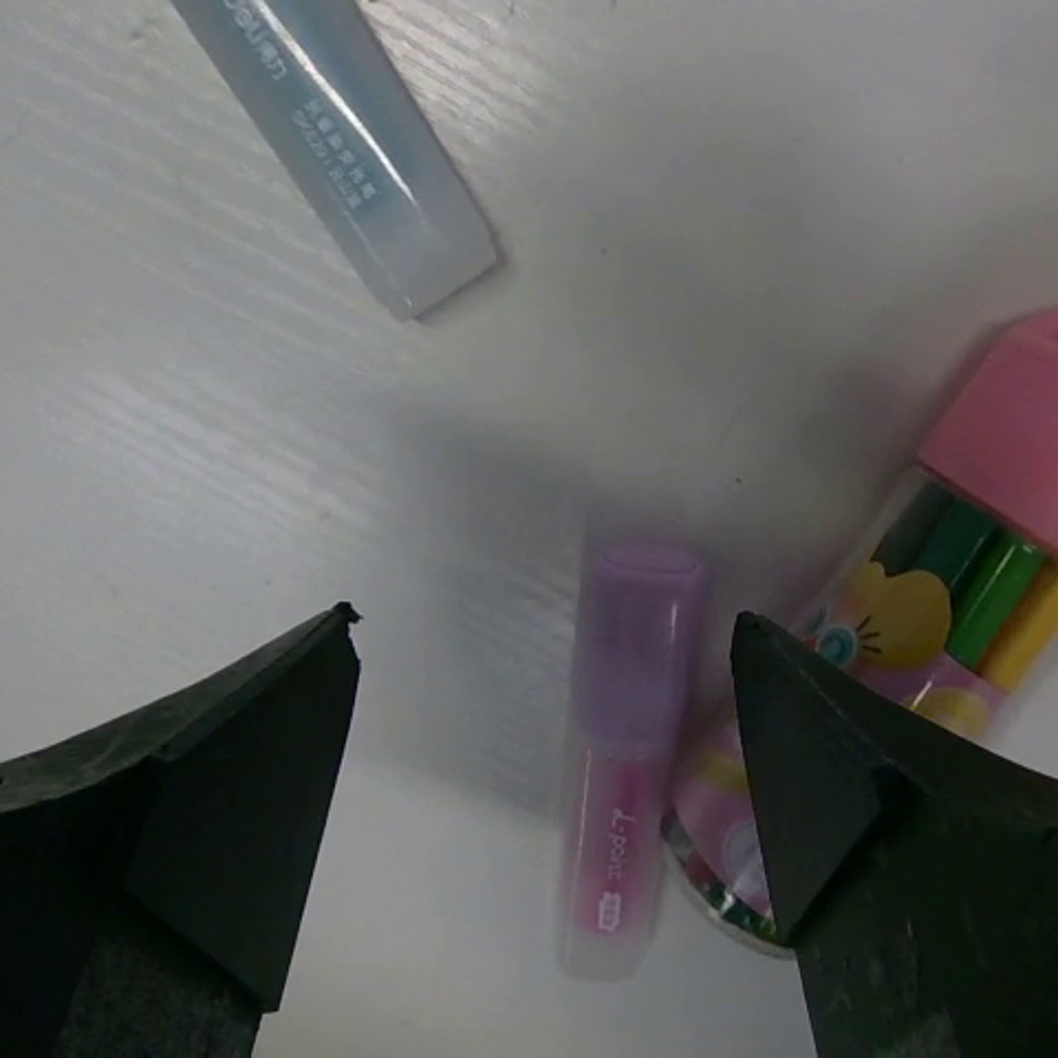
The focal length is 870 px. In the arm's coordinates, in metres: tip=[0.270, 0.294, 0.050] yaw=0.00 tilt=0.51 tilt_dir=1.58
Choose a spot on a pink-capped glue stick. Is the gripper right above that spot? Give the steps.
Pink-capped glue stick: at (646, 589)
Spot straight below the gripper: (548, 554)
Error right in the image ≈ 0.020 m
Error up in the image ≈ -0.001 m
Image right, in the arm's axes = (cos(yaw), sin(yaw)) = (cos(0.00), sin(0.00)) = (1.000, 0.000)
Image up, in the arm's axes = (-sin(yaw), cos(yaw)) = (0.000, 1.000)
Move = error right * image right + error up * image up = 0.020 * (1.000, 0.000) + (-0.001) * (0.000, 1.000) = (0.020, -0.001) m
Target = tip + move = (0.270, 0.294) + (0.020, -0.001) = (0.290, 0.293) m
Distance to move = sqrt(0.020^2 + (-0.001)^2) = 0.02002 m
Lined up (within 0.02 m)? 0.02002 >= 0.02, so no
